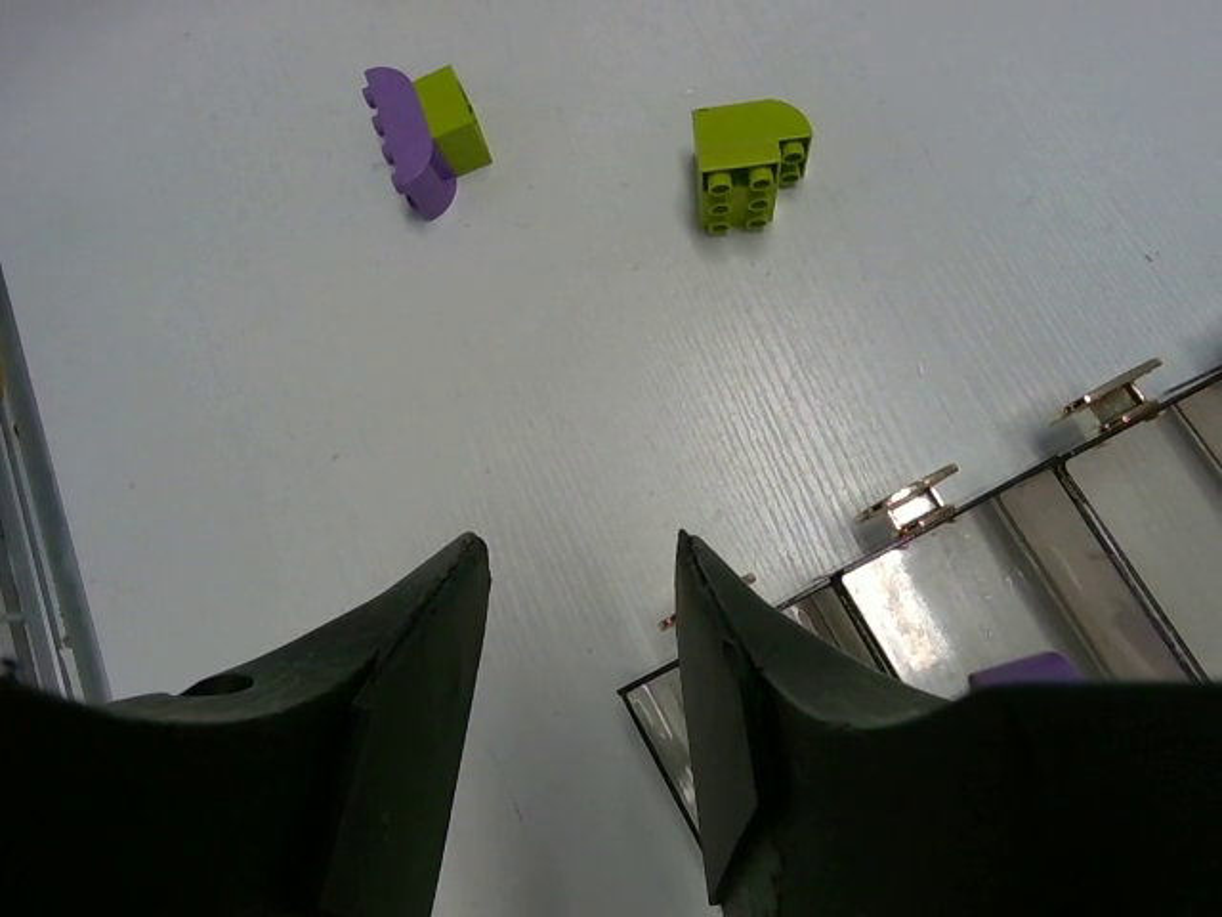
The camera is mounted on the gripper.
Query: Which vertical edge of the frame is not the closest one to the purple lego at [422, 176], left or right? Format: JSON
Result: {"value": "right"}
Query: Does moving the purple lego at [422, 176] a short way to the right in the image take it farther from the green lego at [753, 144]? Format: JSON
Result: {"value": "no"}
